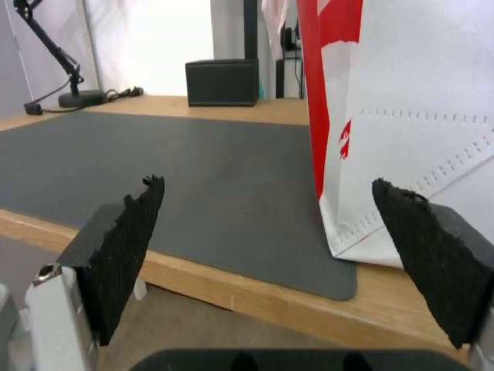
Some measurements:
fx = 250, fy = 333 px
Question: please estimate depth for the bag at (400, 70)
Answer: 17.8 centimeters

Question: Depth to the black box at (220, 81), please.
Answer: 73.4 centimeters

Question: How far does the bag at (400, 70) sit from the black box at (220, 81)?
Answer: 60.9 centimeters

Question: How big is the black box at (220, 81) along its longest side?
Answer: 21.1 centimeters

